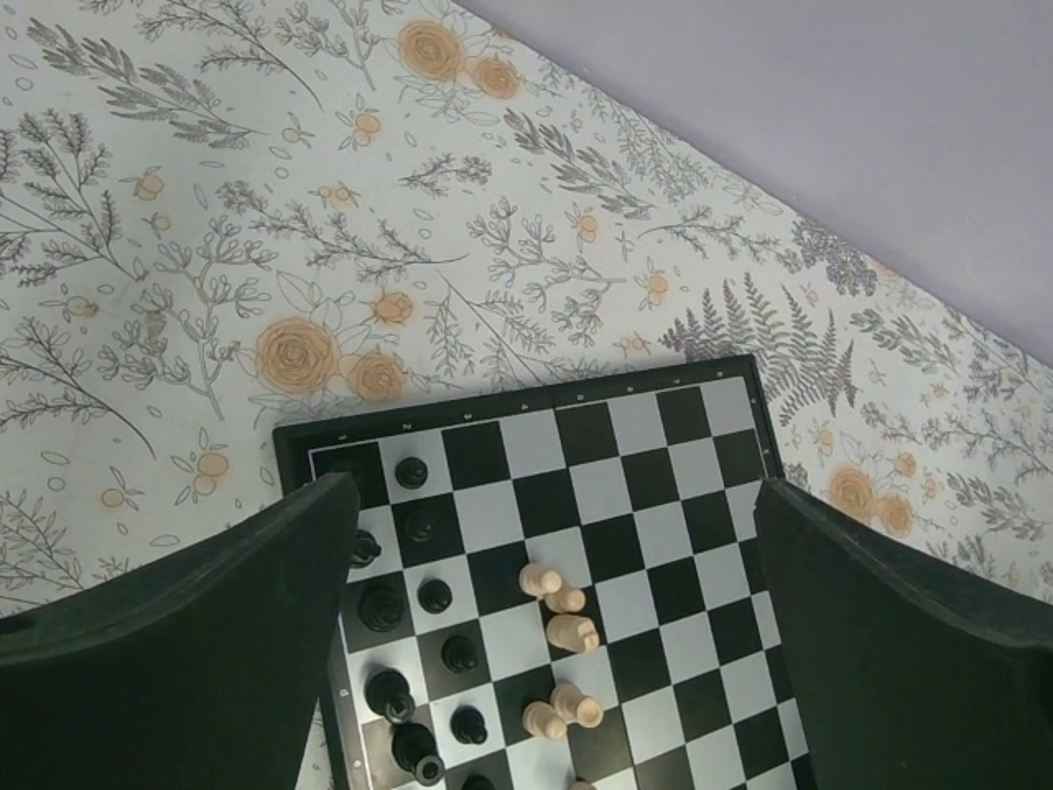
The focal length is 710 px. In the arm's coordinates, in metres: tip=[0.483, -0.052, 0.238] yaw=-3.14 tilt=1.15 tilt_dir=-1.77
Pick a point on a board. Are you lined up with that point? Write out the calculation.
Board: at (598, 473)
Going straight down, the gripper lands at: (389, 535)
Offset right in the image ≈ 0.110 m
Offset up in the image ≈ 0.036 m
Image right, in the arm's axes = (cos(yaw), sin(yaw)) = (cos(-3.14), sin(-3.14)) = (-1.000, -0.002)
Image up, in the arm's axes = (-sin(yaw), cos(yaw)) = (0.002, -1.000)
Move = offset right × image right + offset up × image up = 0.110 × (-1.000, -0.002) + 0.036 × (0.002, -1.000) = (-0.110, -0.036) m
Goal = tip + move = (0.483, -0.052) + (-0.110, -0.036) = (0.373, -0.088) m
Length of the move = √((-0.110)² + (-0.036)²) = 0.116 m
Lined up (within 0.02 m)? 0.116 ≥ 0.02, so no
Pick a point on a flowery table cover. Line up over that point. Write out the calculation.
Flowery table cover: at (249, 214)
Going straight down, the gripper lands at: (389, 535)
Offset right in the image ≈ -0.078 m
Offset up in the image ≈ 0.159 m
Image right, in the arm's axes = (cos(yaw), sin(yaw)) = (cos(-3.14), sin(-3.14)) = (-1.000, -0.002)
Image up, in the arm's axes = (-sin(yaw), cos(yaw)) = (0.002, -1.000)
Move = offset right × image right + offset up × image up = -0.078 × (-1.000, -0.002) + 0.159 × (0.002, -1.000) = (0.078, -0.159) m
Goal = tip + move = (0.483, -0.052) + (0.078, -0.159) = (0.561, -0.211) m
Length of the move = √(0.078² + (-0.159)²) = 0.177 m
Lined up to begin with (within 0.02 m)? 0.177 ≥ 0.02, so no
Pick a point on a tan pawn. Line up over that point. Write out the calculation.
Tan pawn: at (543, 724)
Going straight down, the gripper lands at: (389, 535)
Offset right in the image ≈ 0.072 m
Offset up in the image ≈ -0.087 m
Image right, in the arm's axes = (cos(yaw), sin(yaw)) = (cos(-3.14), sin(-3.14)) = (-1.000, -0.002)
Image up, in the arm's axes = (-sin(yaw), cos(yaw)) = (0.002, -1.000)
Move = offset right × image right + offset up × image up = 0.072 × (-1.000, -0.002) + (-0.087) × (0.002, -1.000) = (-0.072, 0.087) m
Goal = tip + move = (0.483, -0.052) + (-0.072, 0.087) = (0.411, 0.035) m
Length of the move = √((-0.072)² + 0.087²) = 0.113 m
Lined up to begin with (within 0.02 m)? 0.113 ≥ 0.02, so no
